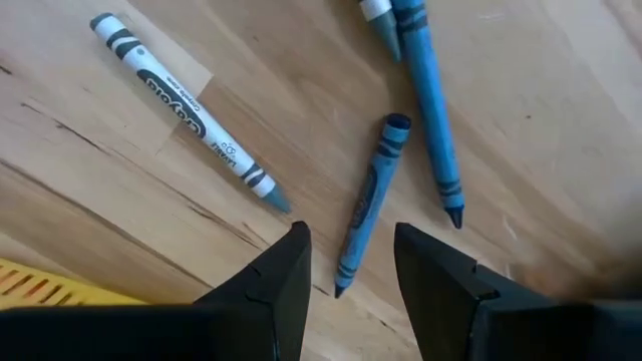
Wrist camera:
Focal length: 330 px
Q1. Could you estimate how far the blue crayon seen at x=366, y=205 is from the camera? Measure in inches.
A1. 5.1

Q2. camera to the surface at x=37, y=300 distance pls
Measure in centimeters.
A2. 14.5

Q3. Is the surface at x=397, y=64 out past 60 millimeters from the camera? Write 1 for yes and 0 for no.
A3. 1

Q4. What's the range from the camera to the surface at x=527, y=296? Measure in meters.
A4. 0.061

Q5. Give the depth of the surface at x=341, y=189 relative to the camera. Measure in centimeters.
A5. 13.3

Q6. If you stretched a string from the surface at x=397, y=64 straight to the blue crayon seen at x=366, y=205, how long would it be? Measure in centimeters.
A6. 5.4

